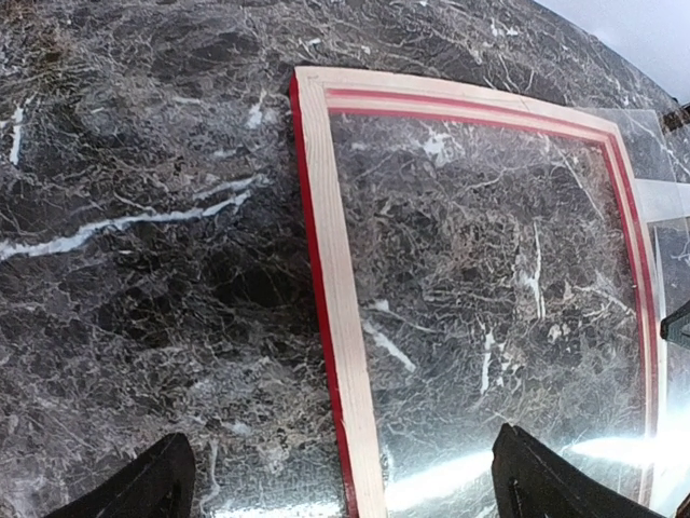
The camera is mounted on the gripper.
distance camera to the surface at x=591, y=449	23.6 centimeters.
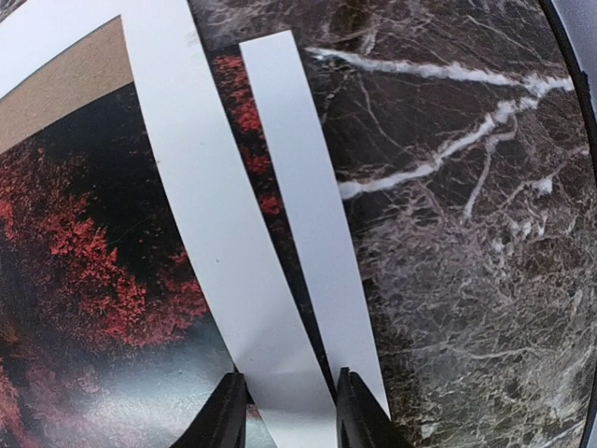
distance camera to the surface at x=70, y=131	9.1 centimeters.
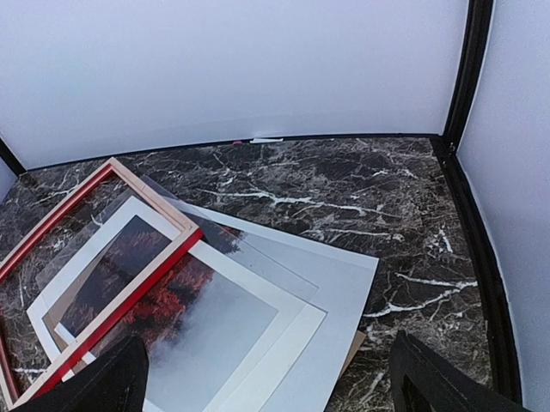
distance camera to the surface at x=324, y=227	40.7 centimeters.
